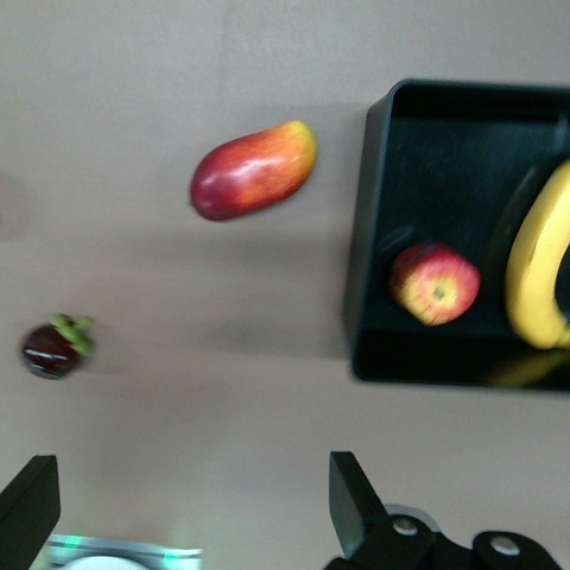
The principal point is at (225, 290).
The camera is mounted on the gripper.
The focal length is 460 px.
**Question:** What is the camera-relative position of the banana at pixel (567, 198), in inches, with the axes x forward, y right, z up?
**Answer:** (15.5, 11.6, 3.1)

**Question:** Compute the position of the red apple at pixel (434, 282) relative to the camera in inches. Axis convention: x forward, y right, z up.
**Answer:** (15.6, 7.1, 0.3)

